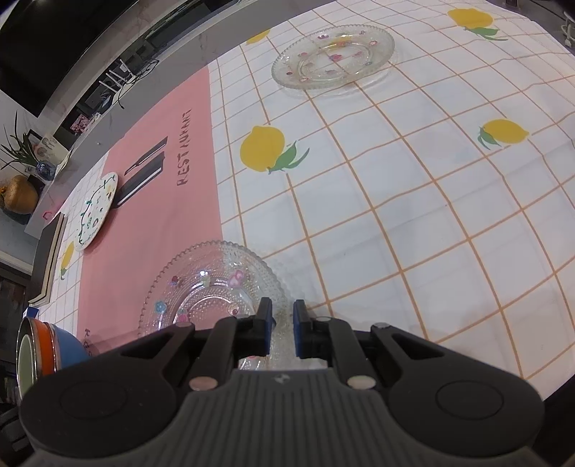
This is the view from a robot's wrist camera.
What's the range from the camera to the surface at x=352, y=174, in cm? Roughly is fine. -> 20 cm
Which one is more distant from the lens: the surface at x=199, y=252 or the surface at x=509, y=286? -> the surface at x=199, y=252
The surface at x=287, y=15 or the surface at x=241, y=264: which one is nearer the camera? -> the surface at x=241, y=264
Between the surface at x=203, y=33 and the surface at x=426, y=102, which is at greater depth? -> the surface at x=203, y=33
Can you measure the surface at x=352, y=174 to the surface at x=241, y=264, in cm? Roughly is fine. -> 11 cm
